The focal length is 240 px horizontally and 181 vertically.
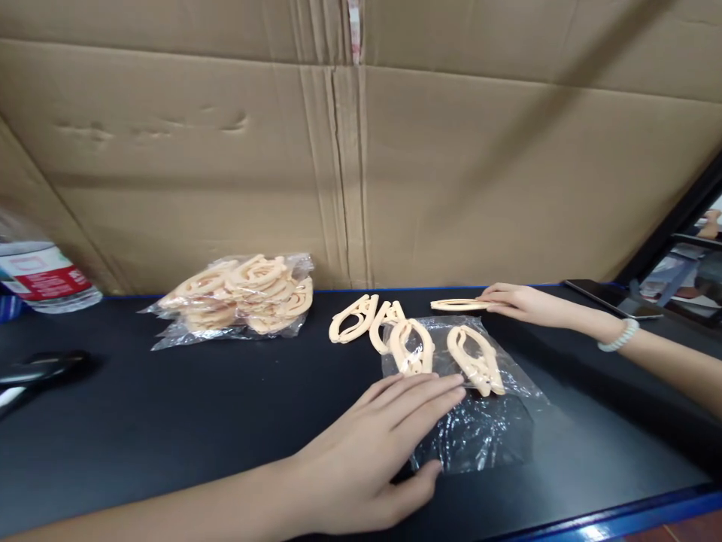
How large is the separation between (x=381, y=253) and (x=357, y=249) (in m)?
0.04

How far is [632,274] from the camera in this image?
0.46 meters

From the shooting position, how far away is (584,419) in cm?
21.0

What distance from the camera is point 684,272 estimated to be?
1.28 m

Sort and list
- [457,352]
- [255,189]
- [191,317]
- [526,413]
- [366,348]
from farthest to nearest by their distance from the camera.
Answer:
[255,189] → [191,317] → [366,348] → [457,352] → [526,413]

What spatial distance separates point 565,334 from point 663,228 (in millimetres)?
385

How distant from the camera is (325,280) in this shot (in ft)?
1.63

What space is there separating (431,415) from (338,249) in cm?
34.9

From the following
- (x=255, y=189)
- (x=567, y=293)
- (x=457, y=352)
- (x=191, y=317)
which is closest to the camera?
(x=457, y=352)

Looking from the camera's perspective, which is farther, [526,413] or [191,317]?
[191,317]

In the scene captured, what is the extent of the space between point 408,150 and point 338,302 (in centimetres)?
33.0

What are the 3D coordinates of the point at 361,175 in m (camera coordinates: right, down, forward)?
(0.003, -0.188, 0.361)

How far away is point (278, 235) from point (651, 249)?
30.47 inches

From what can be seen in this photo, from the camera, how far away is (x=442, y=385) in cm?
20.9

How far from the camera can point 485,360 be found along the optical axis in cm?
27.9

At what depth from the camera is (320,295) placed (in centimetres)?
46.5

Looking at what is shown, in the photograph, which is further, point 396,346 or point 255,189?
point 255,189

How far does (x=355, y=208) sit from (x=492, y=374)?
0.36 metres

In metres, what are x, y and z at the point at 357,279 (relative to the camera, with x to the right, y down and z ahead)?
(-0.004, 0.024, 0.482)

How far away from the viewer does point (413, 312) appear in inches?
15.82

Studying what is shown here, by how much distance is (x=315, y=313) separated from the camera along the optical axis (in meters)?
0.41

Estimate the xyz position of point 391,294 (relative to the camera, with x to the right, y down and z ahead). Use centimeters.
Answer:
(5.7, 5.7, 43.6)
